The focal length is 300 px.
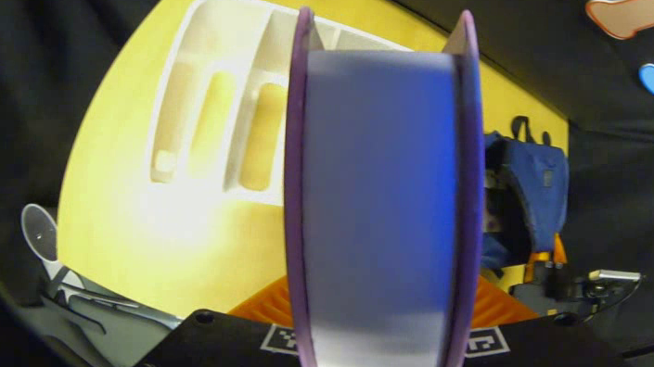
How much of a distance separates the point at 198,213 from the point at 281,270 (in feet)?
0.55

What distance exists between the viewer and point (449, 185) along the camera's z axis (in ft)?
0.23

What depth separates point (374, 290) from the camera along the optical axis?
72 mm

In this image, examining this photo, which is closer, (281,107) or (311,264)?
(311,264)

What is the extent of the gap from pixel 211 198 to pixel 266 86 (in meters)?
0.23

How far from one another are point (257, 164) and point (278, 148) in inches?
1.86

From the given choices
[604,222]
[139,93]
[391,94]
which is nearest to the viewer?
[391,94]

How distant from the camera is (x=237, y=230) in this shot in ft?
1.52

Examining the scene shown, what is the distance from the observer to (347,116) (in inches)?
2.77

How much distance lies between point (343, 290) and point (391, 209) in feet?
0.09

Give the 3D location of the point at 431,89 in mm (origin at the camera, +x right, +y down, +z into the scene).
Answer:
(26, -27, 68)

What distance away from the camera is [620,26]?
0.665 feet

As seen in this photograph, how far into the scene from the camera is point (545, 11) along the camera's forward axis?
275 mm

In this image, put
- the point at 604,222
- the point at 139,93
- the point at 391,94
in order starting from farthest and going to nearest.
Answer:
the point at 604,222 > the point at 139,93 > the point at 391,94

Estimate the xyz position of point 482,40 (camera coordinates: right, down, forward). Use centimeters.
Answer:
(29.5, -30.8, 44.9)

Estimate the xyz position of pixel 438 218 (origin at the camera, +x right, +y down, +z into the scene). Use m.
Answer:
(0.027, 0.010, 0.069)

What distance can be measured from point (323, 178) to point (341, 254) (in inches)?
0.86

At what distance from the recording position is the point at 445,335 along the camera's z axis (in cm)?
7.2

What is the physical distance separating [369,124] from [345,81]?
1.4 centimetres

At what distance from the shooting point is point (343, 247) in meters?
0.07

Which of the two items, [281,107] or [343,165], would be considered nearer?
[343,165]

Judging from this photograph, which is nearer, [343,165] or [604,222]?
[343,165]

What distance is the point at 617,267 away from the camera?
70.5cm
